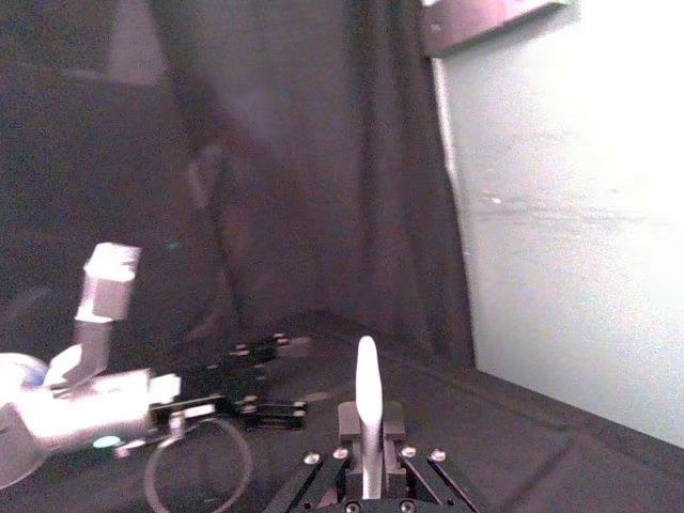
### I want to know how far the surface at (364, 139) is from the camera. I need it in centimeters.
85.8 centimeters

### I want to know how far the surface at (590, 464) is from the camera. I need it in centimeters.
37.0 centimeters

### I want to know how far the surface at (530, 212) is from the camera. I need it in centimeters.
77.0 centimeters

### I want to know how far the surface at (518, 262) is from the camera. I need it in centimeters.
81.9 centimeters

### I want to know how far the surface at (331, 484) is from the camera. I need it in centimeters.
11.8 centimeters

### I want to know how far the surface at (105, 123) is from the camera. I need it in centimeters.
68.7 centimeters

